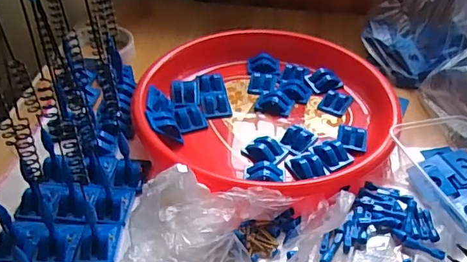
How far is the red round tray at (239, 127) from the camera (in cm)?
53.8
